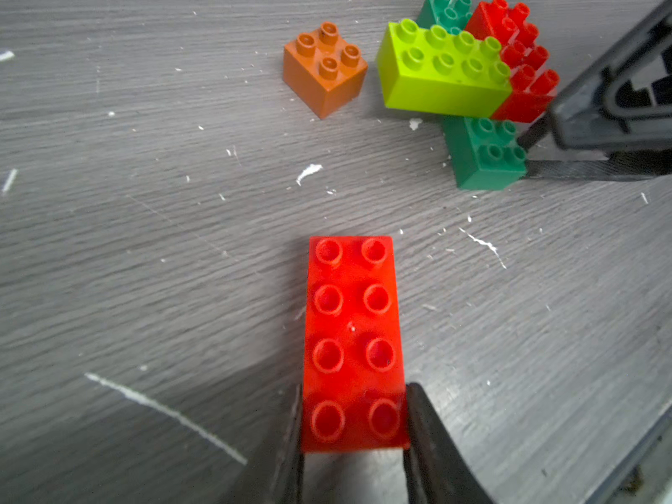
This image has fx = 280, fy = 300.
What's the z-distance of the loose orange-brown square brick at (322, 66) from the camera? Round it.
~5 in
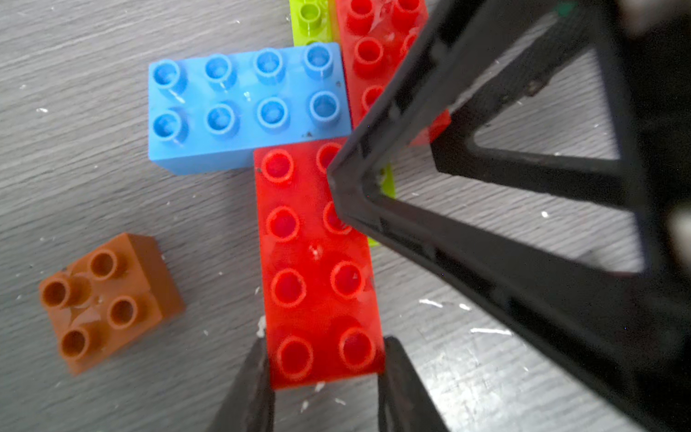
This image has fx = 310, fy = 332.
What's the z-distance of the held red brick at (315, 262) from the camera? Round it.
~3 in
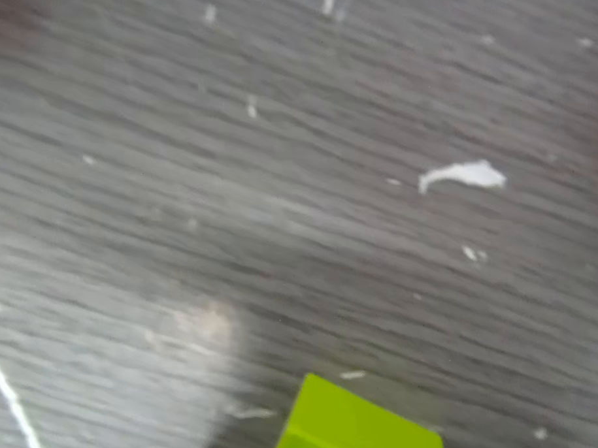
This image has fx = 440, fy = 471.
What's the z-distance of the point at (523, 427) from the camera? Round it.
~3 in
